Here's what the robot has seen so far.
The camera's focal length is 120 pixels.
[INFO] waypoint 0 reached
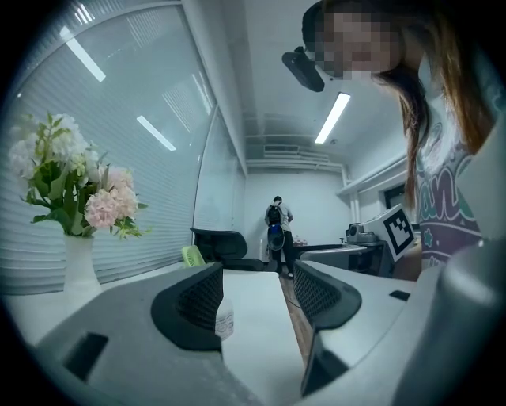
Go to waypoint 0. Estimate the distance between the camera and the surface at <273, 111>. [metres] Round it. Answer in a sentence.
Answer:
The photo places the surface at <273, 111> at a depth of 2.2 meters.
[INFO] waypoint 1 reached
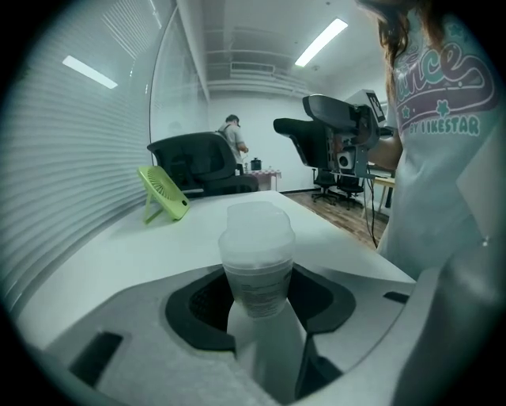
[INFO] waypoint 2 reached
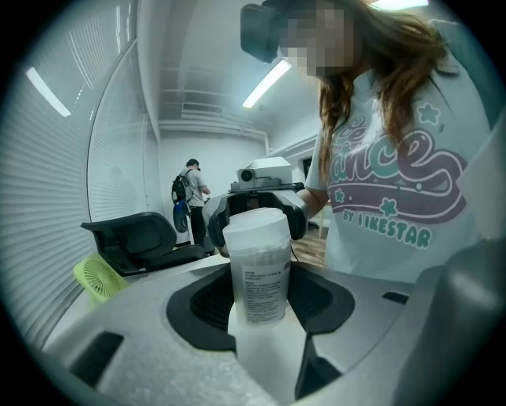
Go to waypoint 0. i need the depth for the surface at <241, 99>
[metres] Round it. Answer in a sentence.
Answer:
The distance between the lens and the surface at <241, 99> is 1.9 meters.
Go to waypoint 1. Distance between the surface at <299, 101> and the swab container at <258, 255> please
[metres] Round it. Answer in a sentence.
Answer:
The 3D distance between the surface at <299, 101> and the swab container at <258, 255> comes to 3.9 meters.
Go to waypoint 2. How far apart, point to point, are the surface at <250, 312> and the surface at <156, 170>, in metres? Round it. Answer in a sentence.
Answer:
The direct distance between the surface at <250, 312> and the surface at <156, 170> works out to 2.8 meters.
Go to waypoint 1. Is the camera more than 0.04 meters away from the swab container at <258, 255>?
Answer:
yes
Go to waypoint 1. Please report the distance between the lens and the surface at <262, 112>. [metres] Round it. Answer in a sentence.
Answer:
Relative to the camera, the surface at <262, 112> sits at a depth of 2.5 meters.
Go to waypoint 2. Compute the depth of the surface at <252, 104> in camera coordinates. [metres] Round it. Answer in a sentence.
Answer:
Seen from the camera, the surface at <252, 104> lies at a depth of 2.0 meters.
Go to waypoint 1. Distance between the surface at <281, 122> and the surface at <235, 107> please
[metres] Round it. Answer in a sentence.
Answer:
The direct distance between the surface at <281, 122> and the surface at <235, 107> works out to 3.0 meters.
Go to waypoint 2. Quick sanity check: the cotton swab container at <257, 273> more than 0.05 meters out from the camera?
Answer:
yes
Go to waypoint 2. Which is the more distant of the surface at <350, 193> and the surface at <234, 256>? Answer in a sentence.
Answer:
Of the surface at <350, 193> and the surface at <234, 256>, the camera is farther from the surface at <350, 193>.
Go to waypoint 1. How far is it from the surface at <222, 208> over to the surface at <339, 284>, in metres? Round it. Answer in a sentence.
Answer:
From the surface at <222, 208> to the surface at <339, 284> it is 0.3 meters.
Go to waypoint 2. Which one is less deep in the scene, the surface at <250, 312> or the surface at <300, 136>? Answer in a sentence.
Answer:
Measured from the camera, the closer of the surface at <250, 312> and the surface at <300, 136> is the surface at <250, 312>.
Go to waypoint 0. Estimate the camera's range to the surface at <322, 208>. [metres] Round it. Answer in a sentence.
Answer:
From the lens, the surface at <322, 208> is about 3.0 meters away.
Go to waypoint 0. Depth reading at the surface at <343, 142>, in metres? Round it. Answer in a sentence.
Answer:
In camera coordinates, the surface at <343, 142> has a depth of 2.5 meters.
